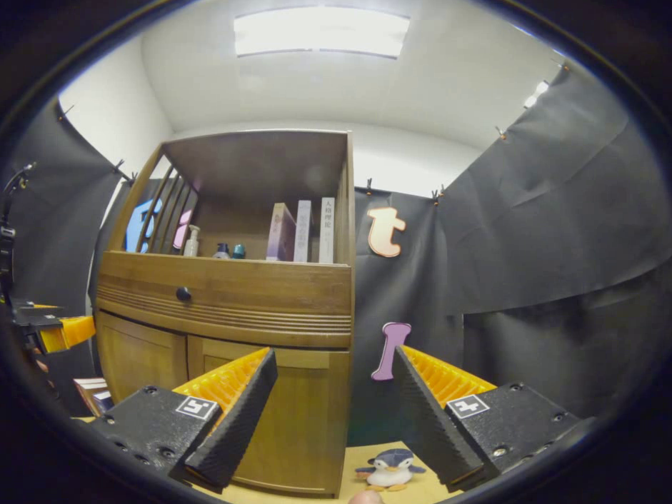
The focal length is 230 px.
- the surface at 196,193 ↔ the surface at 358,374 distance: 988 mm
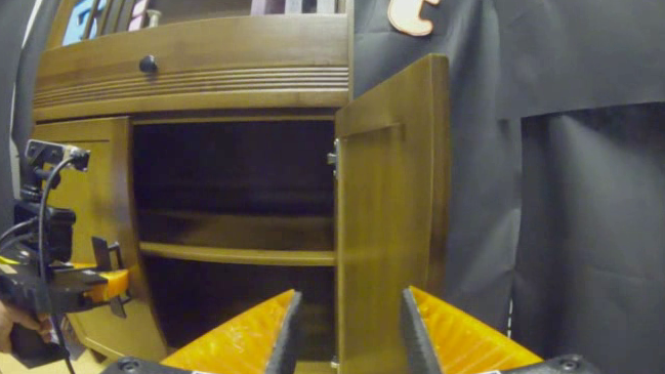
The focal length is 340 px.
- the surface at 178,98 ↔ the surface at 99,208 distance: 217 mm
